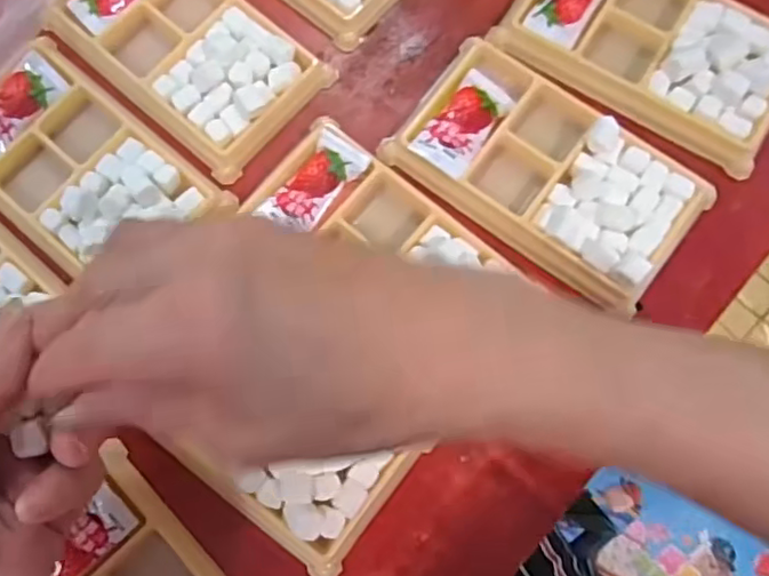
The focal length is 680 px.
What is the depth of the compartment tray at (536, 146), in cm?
31.7
